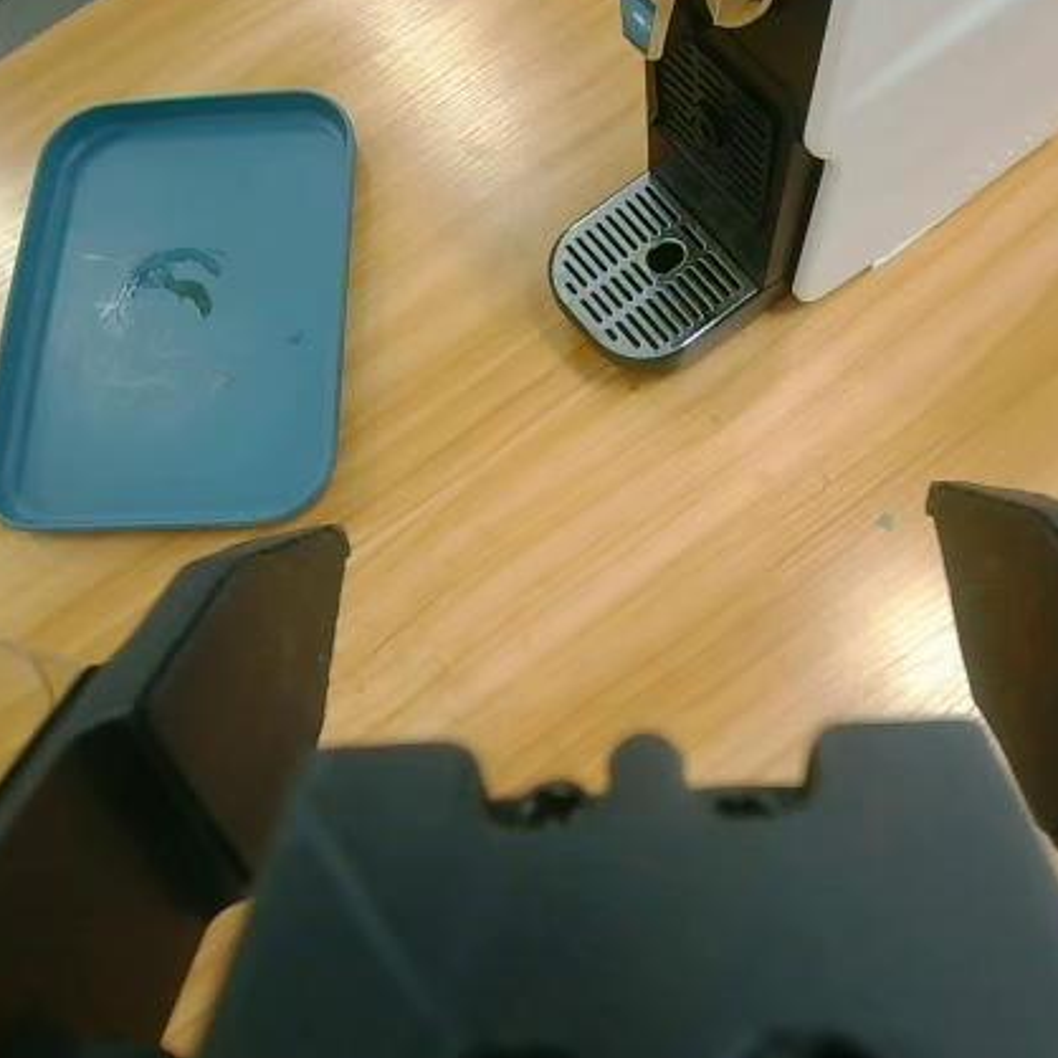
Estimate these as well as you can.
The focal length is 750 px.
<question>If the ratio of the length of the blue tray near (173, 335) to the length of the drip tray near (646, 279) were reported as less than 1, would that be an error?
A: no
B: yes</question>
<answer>B</answer>
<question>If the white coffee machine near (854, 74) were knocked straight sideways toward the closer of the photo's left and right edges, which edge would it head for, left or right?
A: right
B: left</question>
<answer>A</answer>
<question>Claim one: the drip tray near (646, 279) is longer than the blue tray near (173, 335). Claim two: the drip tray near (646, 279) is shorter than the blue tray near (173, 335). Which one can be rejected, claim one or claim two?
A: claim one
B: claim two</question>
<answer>A</answer>
